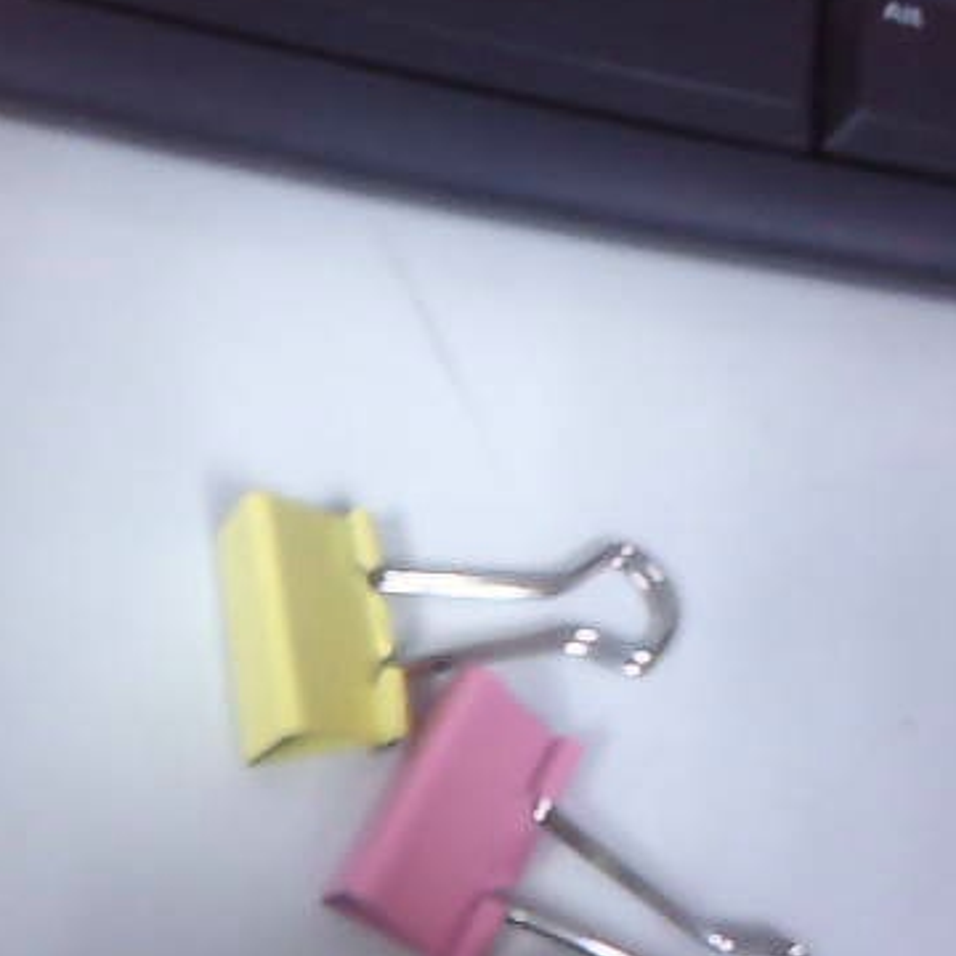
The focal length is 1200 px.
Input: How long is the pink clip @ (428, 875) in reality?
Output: 0.025 metres
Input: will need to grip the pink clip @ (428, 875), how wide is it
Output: 0.014 metres
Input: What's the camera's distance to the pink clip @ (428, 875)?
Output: 0.107 metres
